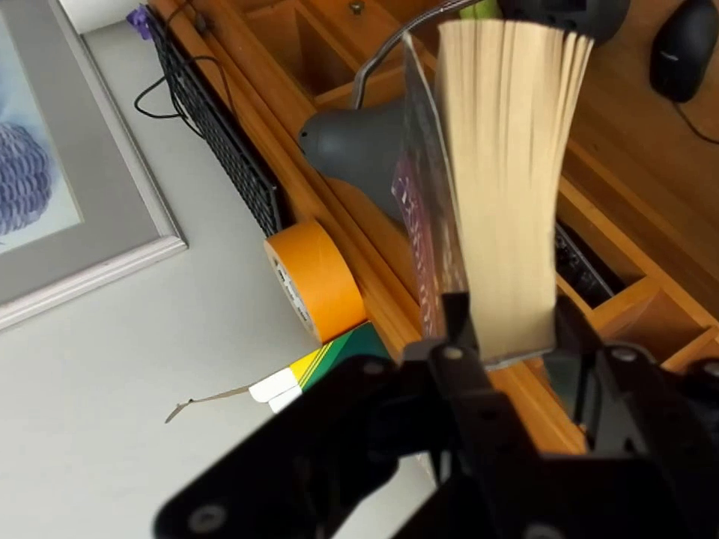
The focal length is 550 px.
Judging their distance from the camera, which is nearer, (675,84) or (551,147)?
(551,147)

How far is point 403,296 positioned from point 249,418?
1.080ft

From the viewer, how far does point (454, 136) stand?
0.152m

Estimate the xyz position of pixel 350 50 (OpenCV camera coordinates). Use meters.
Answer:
(-0.010, -0.285, 0.718)

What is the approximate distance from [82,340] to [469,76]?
0.750 metres

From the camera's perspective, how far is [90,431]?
2.306ft

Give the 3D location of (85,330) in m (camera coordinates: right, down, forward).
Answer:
(-0.368, 0.082, 0.774)

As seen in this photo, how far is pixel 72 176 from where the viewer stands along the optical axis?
0.899 m

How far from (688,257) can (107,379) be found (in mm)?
768

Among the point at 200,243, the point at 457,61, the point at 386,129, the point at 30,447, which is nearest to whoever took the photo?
the point at 457,61

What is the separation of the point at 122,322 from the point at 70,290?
83 mm

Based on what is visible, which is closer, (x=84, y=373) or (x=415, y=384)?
(x=415, y=384)

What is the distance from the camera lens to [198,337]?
769 mm

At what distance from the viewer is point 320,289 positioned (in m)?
0.487

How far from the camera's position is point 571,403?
0.142 m

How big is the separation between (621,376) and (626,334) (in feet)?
1.704

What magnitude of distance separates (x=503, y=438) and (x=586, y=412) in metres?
0.056

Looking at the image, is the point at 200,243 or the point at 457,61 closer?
the point at 457,61

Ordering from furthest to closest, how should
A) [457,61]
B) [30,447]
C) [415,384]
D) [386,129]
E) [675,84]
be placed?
1. [30,447]
2. [675,84]
3. [386,129]
4. [457,61]
5. [415,384]

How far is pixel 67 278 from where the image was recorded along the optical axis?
0.789 meters

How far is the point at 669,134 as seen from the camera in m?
0.627

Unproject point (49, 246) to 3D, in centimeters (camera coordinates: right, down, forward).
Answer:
(-44.3, -3.3, 82.9)

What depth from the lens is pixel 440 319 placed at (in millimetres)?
160
